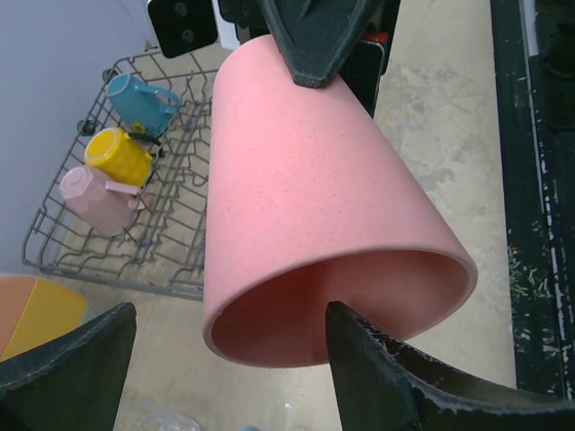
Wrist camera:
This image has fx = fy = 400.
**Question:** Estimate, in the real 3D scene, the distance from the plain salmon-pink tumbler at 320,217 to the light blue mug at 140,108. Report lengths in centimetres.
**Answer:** Roughly 67.3 cm in a straight line.

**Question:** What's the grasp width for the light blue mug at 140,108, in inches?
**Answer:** Close to 3.1 in.

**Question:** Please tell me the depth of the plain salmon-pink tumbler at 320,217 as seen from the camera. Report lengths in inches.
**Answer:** Close to 4.1 in.

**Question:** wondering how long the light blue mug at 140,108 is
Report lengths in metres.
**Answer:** Around 0.120 m, longest side.

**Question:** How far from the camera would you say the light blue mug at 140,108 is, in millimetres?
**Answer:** It's about 699 mm away.

